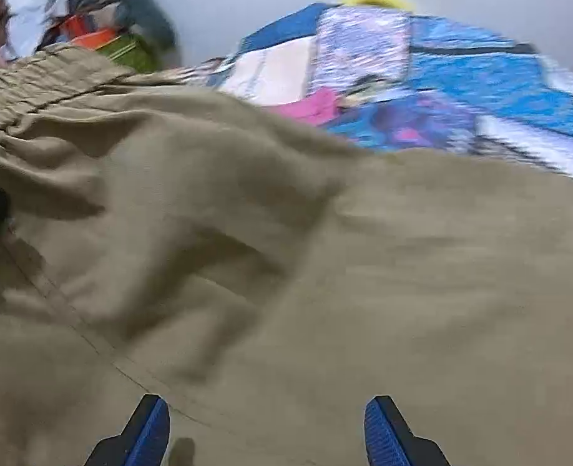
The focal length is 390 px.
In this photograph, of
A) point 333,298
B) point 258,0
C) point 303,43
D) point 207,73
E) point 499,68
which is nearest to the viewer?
point 333,298

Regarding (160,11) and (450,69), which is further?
(160,11)

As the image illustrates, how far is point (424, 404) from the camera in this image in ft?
0.388

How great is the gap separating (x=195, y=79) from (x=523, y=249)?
40.49 inches

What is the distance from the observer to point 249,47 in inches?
30.21

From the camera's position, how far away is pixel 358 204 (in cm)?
19.9

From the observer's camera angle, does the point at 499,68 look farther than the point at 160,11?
No

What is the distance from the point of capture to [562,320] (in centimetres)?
14.0

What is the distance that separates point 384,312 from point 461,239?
0.063 meters

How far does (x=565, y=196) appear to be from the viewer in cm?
21.5

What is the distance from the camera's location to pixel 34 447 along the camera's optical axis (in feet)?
0.306

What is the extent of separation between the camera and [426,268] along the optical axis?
0.166 m

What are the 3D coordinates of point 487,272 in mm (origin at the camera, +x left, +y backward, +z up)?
(-94, -163, -14)

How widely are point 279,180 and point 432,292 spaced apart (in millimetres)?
90

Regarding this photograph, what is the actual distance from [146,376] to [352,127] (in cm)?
28.3

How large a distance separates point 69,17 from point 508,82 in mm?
1739

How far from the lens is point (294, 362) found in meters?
0.135

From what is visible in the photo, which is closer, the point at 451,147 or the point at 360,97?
the point at 451,147

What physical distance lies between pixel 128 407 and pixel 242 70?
2.285 feet

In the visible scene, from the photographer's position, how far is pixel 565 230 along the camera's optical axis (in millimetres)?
189

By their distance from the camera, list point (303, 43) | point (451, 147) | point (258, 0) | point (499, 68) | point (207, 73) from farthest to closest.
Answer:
point (258, 0) > point (207, 73) > point (303, 43) > point (499, 68) > point (451, 147)

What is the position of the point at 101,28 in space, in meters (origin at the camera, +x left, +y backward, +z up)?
(0.783, -1.411, 0.959)

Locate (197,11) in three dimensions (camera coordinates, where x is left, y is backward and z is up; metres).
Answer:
(0.369, -1.501, 1.015)
